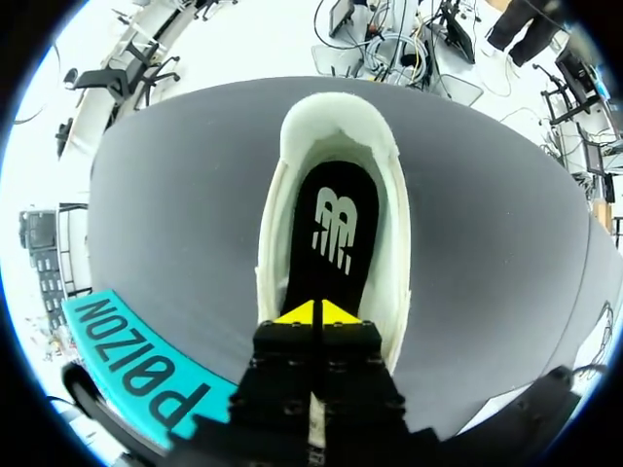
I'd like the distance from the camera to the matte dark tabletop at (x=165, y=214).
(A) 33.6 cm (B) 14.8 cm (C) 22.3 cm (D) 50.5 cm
(C)
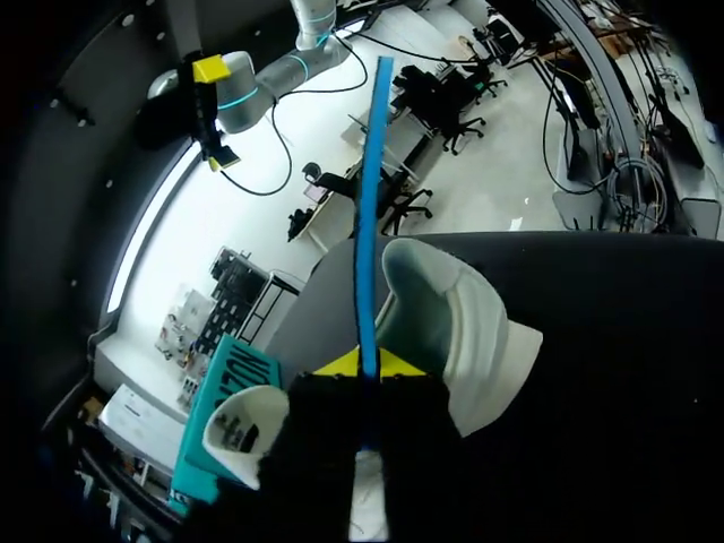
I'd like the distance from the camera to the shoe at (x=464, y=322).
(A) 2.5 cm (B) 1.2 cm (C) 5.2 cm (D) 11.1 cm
(D)
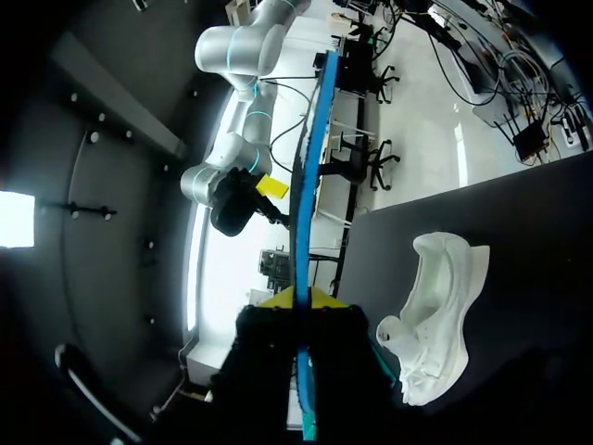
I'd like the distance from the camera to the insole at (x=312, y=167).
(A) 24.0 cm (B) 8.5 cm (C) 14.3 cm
(B)
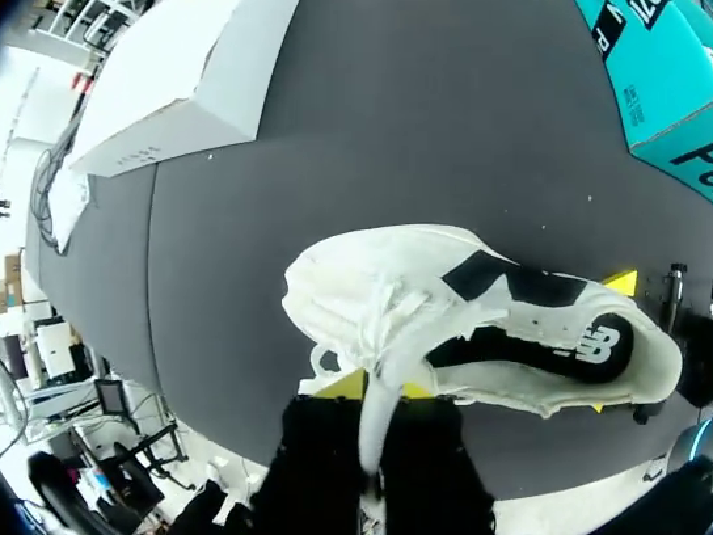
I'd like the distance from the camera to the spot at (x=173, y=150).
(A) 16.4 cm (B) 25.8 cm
(B)
